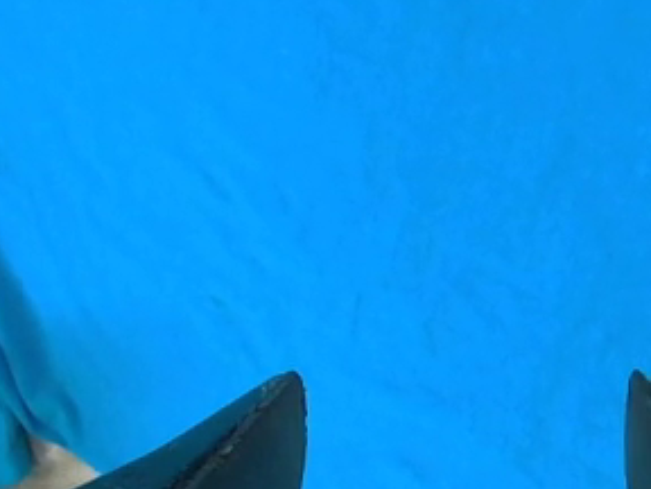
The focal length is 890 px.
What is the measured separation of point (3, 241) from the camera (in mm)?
440

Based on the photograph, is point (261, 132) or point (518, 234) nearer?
point (518, 234)

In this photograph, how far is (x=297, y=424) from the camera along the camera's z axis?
147mm

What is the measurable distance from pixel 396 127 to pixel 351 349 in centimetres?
8.7

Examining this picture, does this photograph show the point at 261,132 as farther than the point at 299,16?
Yes

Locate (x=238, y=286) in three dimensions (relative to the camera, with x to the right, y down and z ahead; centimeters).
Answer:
(-3.3, 1.7, 36.1)

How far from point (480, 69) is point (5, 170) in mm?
241

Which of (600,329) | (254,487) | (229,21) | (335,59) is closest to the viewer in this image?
(254,487)

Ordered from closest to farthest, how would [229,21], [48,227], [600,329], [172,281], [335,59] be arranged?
1. [600,329]
2. [335,59]
3. [229,21]
4. [172,281]
5. [48,227]

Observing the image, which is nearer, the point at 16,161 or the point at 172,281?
the point at 172,281

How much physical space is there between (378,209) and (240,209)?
0.204ft

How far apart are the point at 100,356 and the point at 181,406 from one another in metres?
0.048

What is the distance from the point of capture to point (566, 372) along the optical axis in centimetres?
28.4

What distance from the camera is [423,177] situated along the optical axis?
299 millimetres

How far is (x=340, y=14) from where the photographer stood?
30.3 centimetres

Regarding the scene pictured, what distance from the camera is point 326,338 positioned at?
0.340 metres

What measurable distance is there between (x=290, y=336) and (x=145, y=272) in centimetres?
7.5

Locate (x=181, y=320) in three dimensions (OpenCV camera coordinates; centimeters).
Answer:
(-5.8, 3.2, 38.5)

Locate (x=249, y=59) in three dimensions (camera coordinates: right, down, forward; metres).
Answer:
(-0.026, -0.065, 0.330)

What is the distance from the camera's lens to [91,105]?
0.384m

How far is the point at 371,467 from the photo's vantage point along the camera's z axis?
1.125 feet

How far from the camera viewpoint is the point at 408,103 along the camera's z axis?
0.296 meters

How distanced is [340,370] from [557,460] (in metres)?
0.090
